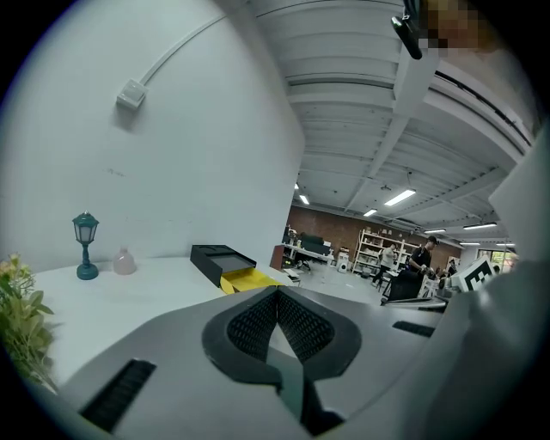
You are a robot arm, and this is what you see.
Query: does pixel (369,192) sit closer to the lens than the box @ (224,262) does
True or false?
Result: false
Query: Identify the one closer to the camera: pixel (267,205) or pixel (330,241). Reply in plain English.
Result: Going with pixel (267,205).
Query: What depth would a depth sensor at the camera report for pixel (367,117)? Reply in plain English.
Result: That's 1.2m.
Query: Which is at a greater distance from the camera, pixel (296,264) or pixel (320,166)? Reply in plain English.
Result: Pixel (296,264) is further.
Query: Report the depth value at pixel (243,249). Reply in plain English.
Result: Around 1.1m.
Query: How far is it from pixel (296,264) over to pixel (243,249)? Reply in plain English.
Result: About 3.5m, straight-line.
